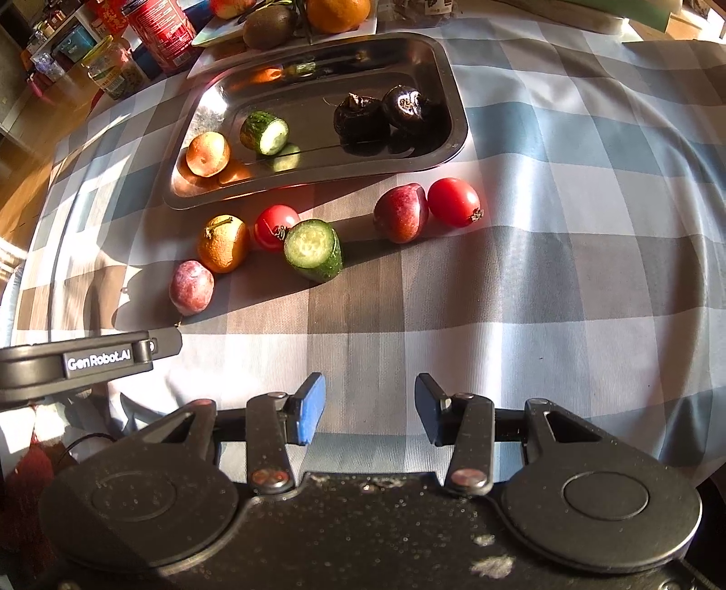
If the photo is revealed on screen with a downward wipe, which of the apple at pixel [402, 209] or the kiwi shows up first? The kiwi.
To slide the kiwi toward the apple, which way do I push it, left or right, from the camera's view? Right.
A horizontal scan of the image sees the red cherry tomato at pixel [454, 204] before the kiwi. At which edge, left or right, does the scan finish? Left.
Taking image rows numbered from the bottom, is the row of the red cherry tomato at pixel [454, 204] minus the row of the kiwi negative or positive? Negative.
